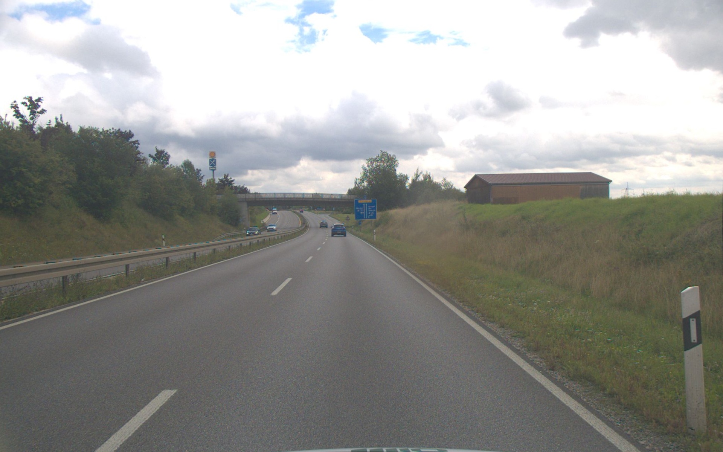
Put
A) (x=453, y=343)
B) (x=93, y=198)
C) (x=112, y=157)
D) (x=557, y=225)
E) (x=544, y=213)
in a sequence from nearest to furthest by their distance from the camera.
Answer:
(x=453, y=343), (x=557, y=225), (x=544, y=213), (x=93, y=198), (x=112, y=157)

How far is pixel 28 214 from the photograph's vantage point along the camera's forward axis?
43.5 meters

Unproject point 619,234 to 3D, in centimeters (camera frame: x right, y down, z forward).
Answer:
(717, 33, 1732)

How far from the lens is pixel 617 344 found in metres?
8.74

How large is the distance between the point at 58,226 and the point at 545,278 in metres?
40.4

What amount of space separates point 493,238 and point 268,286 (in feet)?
55.0

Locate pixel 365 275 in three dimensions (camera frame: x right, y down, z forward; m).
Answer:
(-0.06, 1.55, 18.45)

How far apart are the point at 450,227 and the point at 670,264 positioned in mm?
30418

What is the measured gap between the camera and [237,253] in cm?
3134

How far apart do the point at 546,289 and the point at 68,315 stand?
10.8m

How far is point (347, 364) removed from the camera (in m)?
6.65

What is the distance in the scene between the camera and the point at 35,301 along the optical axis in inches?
440

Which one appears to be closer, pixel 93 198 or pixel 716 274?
pixel 716 274

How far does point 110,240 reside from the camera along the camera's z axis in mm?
52012

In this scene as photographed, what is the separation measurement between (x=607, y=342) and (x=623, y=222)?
36.6ft

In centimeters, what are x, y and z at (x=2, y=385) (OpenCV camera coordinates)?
(-353, 151, 589)

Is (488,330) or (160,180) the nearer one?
(488,330)

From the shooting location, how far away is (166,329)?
29.6ft

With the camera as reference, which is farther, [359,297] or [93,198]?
[93,198]

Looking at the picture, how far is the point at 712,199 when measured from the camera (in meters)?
16.0

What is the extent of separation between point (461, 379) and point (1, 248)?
1414 inches

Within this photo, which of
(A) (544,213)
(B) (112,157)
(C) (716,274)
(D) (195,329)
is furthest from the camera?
(B) (112,157)

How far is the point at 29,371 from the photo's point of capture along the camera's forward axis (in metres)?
6.45
